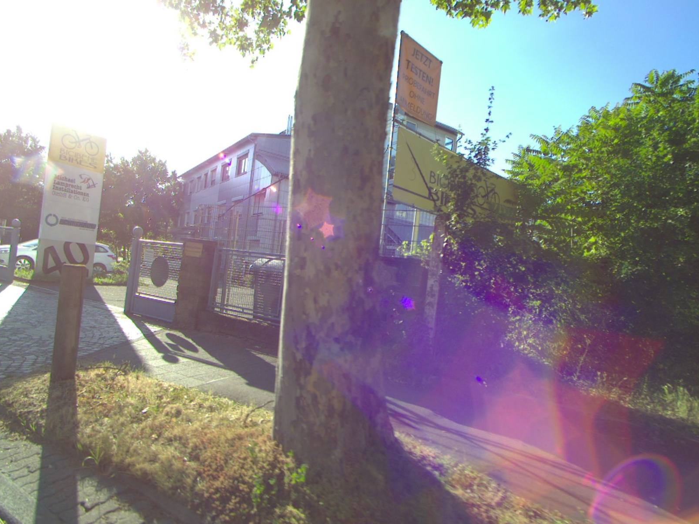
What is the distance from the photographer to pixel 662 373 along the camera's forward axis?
879 centimetres

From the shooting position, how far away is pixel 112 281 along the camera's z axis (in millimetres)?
15554

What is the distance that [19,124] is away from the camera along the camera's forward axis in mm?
42929

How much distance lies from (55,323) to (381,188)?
265 inches

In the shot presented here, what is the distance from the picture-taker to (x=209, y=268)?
774cm

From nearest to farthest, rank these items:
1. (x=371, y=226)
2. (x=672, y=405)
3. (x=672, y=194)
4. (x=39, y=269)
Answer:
(x=371, y=226) < (x=672, y=405) < (x=672, y=194) < (x=39, y=269)

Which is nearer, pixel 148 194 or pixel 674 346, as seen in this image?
pixel 674 346

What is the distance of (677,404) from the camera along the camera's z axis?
5670mm

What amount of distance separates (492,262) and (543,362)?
7.08ft

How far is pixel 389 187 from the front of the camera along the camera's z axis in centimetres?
245

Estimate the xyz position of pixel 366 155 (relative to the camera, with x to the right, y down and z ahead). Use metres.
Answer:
(0.09, -0.57, 2.41)

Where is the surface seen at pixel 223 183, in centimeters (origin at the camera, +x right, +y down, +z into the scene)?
(-1098, -656, 3772)

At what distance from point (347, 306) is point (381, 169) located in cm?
78

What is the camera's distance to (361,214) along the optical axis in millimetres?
2409

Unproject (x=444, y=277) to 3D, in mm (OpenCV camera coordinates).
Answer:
(1167, 184, 5331)

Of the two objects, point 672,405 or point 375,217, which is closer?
point 375,217

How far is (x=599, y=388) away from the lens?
6366 mm

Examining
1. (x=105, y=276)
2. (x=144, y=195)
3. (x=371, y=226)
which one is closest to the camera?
(x=371, y=226)

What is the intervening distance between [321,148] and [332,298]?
0.79m

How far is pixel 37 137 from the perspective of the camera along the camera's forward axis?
1747 inches

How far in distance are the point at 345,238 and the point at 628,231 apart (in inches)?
319

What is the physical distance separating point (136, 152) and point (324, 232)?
5523 centimetres

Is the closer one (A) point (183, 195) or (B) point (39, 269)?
(B) point (39, 269)
